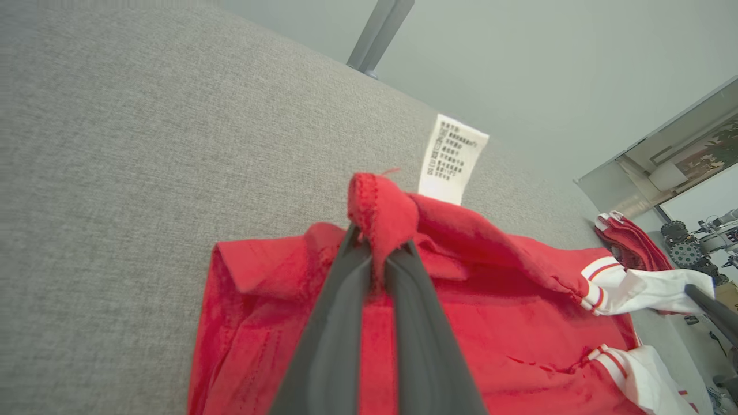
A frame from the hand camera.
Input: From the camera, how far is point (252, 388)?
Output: Around 10.8 cm.
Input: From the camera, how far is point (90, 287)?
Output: Around 10.3 cm.
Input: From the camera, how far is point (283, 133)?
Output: Around 20.2 cm.
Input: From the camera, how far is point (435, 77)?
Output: Around 70.4 cm.
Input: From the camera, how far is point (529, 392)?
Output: Around 18.0 cm.
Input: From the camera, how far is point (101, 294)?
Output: Around 10.4 cm.
